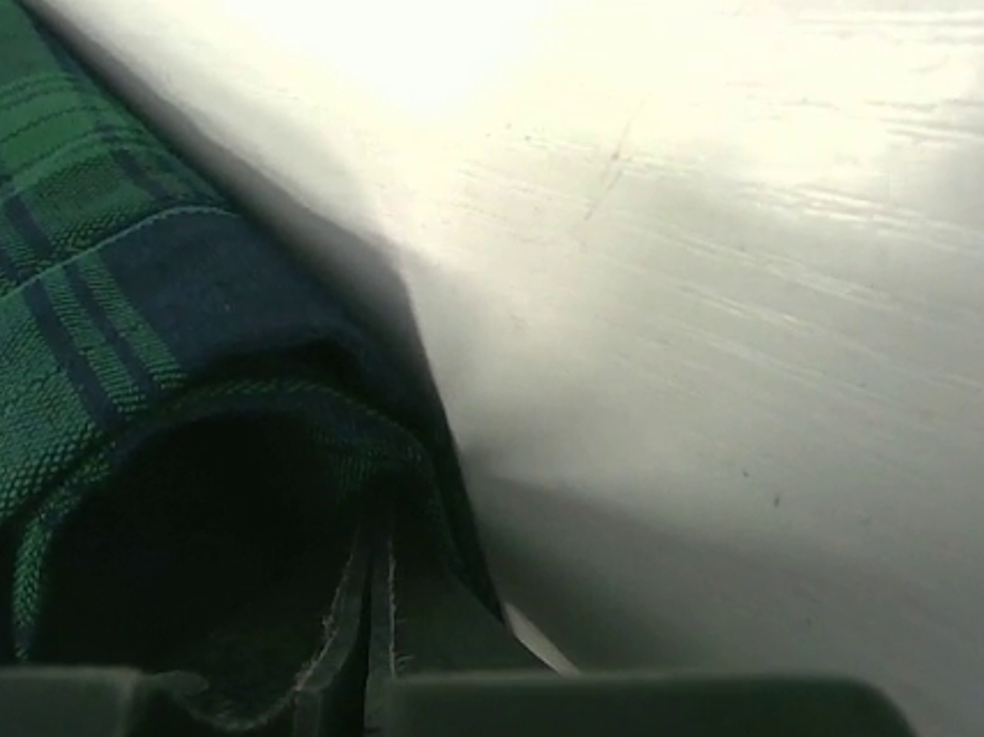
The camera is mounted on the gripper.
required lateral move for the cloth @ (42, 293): Left.
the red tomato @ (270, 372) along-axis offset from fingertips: Not visible.
